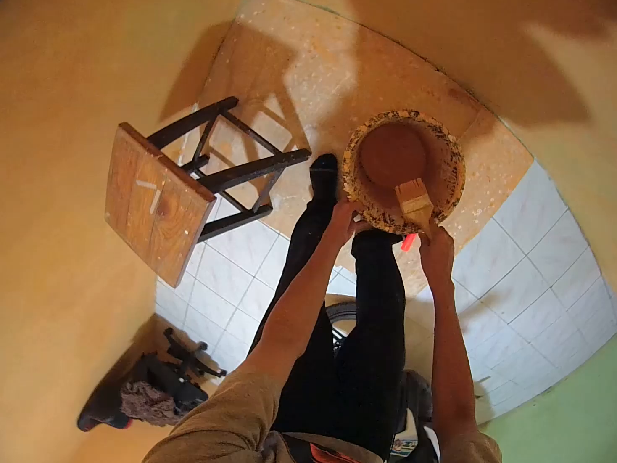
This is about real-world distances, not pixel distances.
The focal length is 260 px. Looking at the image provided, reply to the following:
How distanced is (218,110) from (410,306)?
3.463ft

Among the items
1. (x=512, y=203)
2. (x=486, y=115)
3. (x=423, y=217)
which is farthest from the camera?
(x=512, y=203)

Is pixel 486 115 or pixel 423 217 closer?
pixel 423 217

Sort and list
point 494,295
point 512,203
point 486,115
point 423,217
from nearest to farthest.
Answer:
1. point 423,217
2. point 486,115
3. point 512,203
4. point 494,295

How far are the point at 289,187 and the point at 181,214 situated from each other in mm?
576

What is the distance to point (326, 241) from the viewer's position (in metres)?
0.507

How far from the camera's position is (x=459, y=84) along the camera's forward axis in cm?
64.1

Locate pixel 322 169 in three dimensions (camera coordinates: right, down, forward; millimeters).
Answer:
(48, -221, 902)

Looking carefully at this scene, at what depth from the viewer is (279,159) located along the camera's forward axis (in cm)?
71.7

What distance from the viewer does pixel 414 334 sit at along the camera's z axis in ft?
3.274

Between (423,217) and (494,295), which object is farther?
(494,295)

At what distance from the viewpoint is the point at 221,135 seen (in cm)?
95.2

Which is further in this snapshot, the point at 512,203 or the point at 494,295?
the point at 494,295

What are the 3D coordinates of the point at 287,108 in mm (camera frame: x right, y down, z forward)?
(-75, -433, 840)

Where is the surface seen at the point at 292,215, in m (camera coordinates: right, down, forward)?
(-0.066, -0.063, 1.042)

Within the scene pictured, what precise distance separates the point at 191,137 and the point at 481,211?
1199mm

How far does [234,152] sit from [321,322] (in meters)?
0.734

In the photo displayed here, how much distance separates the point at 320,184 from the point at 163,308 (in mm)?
1573

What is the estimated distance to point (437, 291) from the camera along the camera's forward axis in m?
0.416

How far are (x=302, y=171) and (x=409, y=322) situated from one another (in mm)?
766

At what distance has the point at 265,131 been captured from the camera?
895mm

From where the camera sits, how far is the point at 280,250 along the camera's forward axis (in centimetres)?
112.2

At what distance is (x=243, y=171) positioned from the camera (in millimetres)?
639
